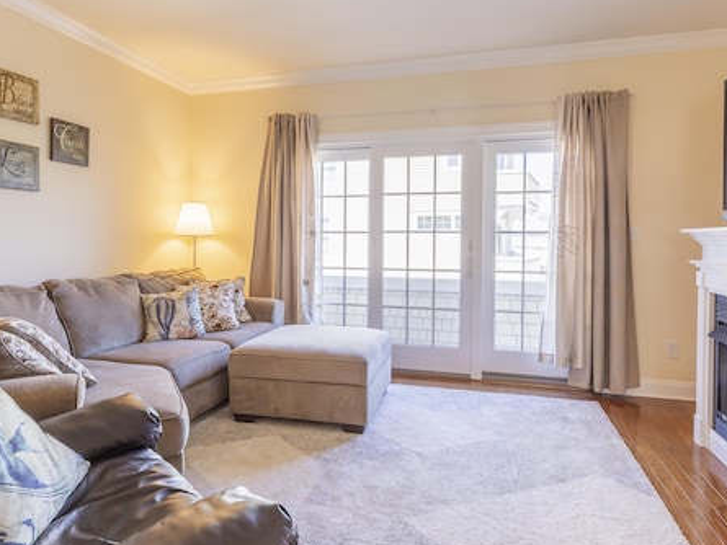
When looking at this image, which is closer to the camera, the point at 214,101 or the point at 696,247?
the point at 696,247

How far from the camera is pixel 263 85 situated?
4.10 meters

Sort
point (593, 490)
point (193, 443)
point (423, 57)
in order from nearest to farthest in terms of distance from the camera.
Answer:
point (593, 490), point (193, 443), point (423, 57)

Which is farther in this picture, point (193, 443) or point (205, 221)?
point (205, 221)

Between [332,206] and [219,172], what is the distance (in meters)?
1.14

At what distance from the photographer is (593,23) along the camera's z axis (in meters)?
3.01

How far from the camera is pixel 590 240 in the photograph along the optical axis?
333 cm

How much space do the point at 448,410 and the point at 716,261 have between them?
1.76 meters

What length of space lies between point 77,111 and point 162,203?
41.2 inches

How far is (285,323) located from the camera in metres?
4.02

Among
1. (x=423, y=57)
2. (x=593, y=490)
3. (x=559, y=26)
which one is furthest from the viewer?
(x=423, y=57)

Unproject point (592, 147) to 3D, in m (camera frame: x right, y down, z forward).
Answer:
(1.66, -0.91, 3.32)

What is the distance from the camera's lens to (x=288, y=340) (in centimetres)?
298

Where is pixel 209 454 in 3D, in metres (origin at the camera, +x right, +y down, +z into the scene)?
(-0.80, 0.94, 2.45)

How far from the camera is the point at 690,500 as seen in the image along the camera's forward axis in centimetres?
209

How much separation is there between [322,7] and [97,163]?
1.98 m

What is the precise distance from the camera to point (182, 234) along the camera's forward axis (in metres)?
4.04

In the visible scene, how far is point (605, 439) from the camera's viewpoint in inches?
106

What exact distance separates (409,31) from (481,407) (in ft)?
8.66

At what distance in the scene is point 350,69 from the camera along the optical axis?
12.5 ft

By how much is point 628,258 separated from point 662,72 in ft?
4.47

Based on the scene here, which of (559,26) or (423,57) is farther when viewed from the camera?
(423,57)

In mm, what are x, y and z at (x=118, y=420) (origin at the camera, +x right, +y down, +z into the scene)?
(-758, 454, 1451)
